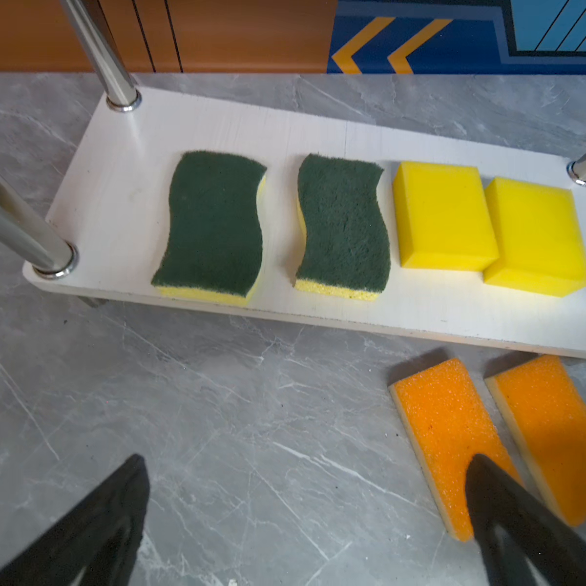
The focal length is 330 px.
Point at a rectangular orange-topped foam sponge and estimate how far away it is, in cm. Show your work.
Pixel: (445, 418)
Opposite edges: (421, 466), (497, 433)
Span in the image = √((497 - 421)² + (466 - 433)²) = 83 px
True span ≈ 7.0 cm
Depth = focal length × true span / span in the image = 330 × 7.0 / 83 = 27.8 cm
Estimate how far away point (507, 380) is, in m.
0.29
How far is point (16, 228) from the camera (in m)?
0.20
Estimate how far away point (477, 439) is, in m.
0.27
